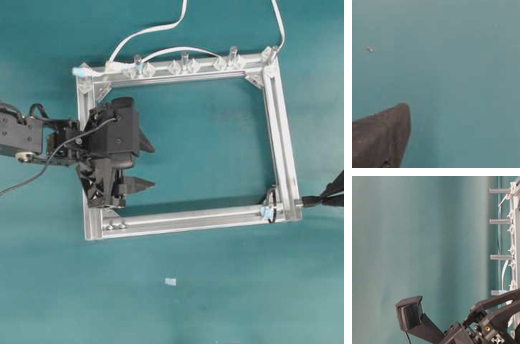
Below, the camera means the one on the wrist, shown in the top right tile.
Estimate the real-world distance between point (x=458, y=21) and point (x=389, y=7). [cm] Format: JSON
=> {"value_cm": 3.5}
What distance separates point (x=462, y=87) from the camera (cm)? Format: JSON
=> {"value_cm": 23.4}
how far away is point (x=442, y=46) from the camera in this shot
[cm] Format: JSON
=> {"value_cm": 24.0}
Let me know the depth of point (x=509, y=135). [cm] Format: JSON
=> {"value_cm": 22.8}
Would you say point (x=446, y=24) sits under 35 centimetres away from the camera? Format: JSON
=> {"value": true}
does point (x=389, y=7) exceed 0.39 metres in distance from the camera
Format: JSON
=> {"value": false}
